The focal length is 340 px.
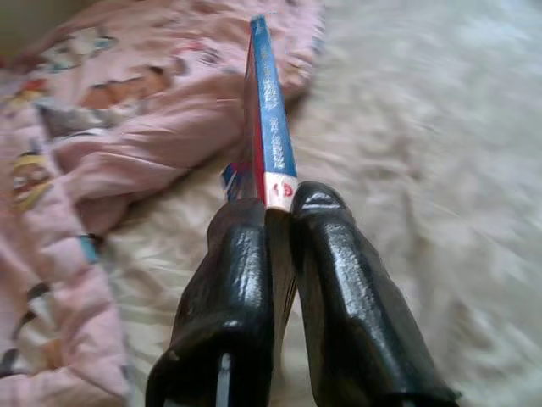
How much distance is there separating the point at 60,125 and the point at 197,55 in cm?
22.5

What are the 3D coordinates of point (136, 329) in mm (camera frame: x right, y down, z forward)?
(-102, 100, 262)

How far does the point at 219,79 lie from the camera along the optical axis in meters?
0.378

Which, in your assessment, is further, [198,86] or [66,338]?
[198,86]

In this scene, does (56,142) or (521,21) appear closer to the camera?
(56,142)

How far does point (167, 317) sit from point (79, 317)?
0.212ft

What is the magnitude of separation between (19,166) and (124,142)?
0.336ft

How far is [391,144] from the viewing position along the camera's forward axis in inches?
13.92

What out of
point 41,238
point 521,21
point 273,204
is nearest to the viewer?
point 273,204

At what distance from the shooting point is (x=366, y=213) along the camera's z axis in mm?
301

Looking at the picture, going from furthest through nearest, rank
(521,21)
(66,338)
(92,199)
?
1. (521,21)
2. (92,199)
3. (66,338)

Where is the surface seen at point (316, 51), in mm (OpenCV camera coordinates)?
(73, -226, 508)

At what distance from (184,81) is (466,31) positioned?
40.1 centimetres

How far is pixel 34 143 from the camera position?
13.84 inches

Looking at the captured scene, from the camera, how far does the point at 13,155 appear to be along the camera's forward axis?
0.347 meters

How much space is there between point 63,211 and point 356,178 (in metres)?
0.277

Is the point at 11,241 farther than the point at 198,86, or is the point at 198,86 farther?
the point at 198,86

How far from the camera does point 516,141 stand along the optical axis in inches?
12.64

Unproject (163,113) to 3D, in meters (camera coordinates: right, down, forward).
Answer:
(-0.120, -0.100, 0.387)

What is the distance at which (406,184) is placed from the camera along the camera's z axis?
0.314 metres

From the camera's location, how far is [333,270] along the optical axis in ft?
0.202

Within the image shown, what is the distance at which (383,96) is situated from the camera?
414 millimetres

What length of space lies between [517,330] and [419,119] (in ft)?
0.771
